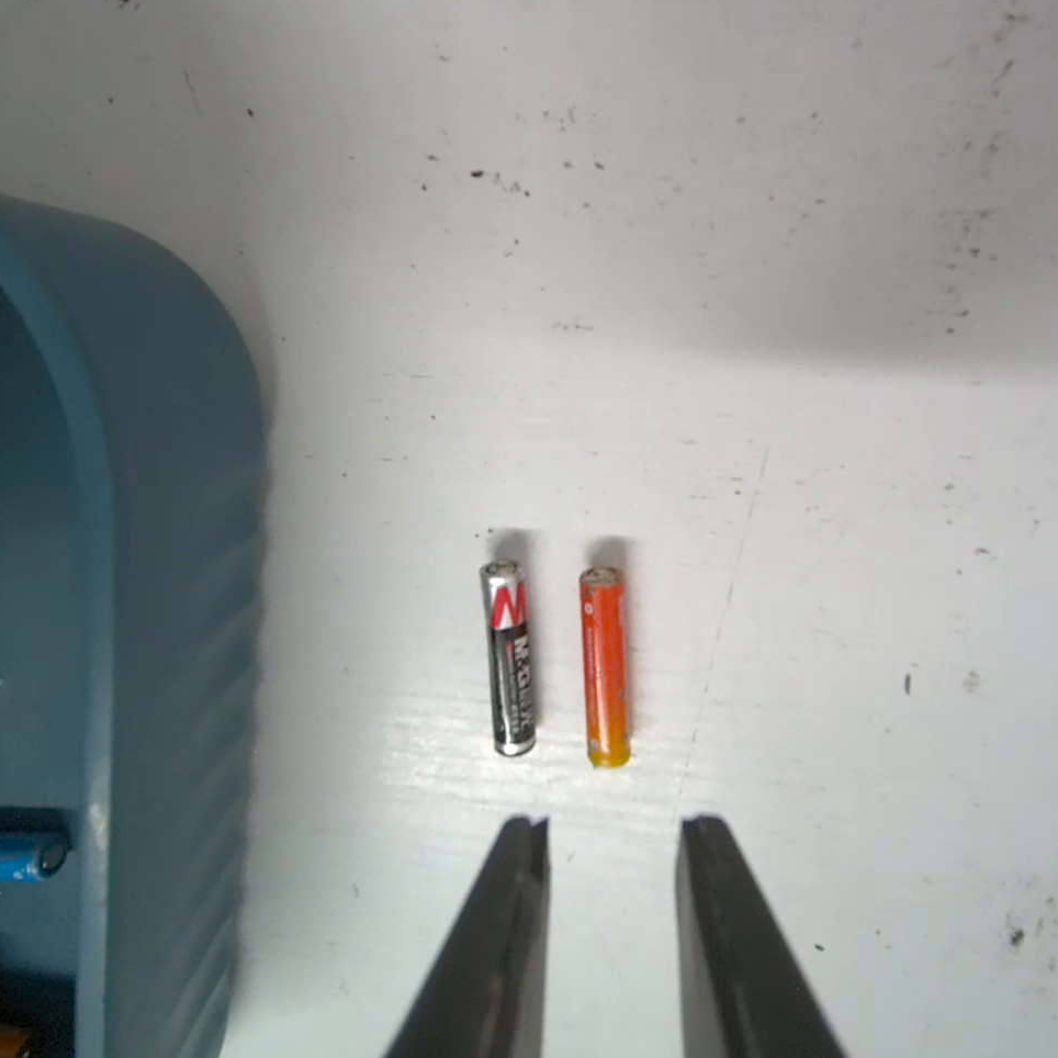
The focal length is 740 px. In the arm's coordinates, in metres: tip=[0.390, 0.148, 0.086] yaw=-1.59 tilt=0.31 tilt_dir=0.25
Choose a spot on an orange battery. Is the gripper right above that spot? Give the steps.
Orange battery: at (605, 582)
Spot straight below the gripper: (625, 624)
Offset right in the picture ~ -0.004 m
Offset up in the picture ~ 0.010 m
Picture right, in the arm's axes = (cos(yaw), sin(yaw)) = (cos(-1.59), sin(-1.59)) = (-0.019, -1.000)
Picture up, in the arm's axes = (-sin(yaw), cos(yaw)) = (1.000, -0.019)
Move = offset right * picture right + offset up * picture up = -0.004 * (-0.019, -1.000) + 0.010 * (1.000, -0.019) = (0.010, 0.004) m
New position = tip + move = (0.390, 0.148) + (0.010, 0.004) = (0.400, 0.152) m
Length of the move = sqrt(0.010**2 + 0.004**2) = 0.011 m
Lined up (within 0.02 m)? 0.011 < 0.02, so yes
